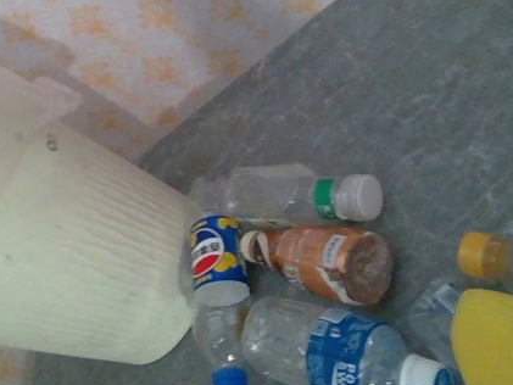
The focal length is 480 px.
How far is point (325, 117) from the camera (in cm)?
53.5
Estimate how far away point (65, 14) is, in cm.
62.5
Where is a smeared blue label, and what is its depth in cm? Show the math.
Location: (217, 260)
Edges: (212, 217), (220, 280)
Span in the image = √((220 − 212)² + (280 − 217)²) = 64 px
Real span ≈ 6.9 cm
Distance = focal length × real span / span in the image = 480 × 6.9 / 64 = 51.8 cm
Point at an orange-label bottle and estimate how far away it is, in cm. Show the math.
Location: (341, 263)
Edges: (311, 290), (321, 227)
Span in the image = √((321 − 311)² + (290 − 227)²) = 64 px
Real span ≈ 5.2 cm
Distance = focal length × real span / span in the image = 480 × 5.2 / 64 = 39.0 cm
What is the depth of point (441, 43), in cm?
46.2
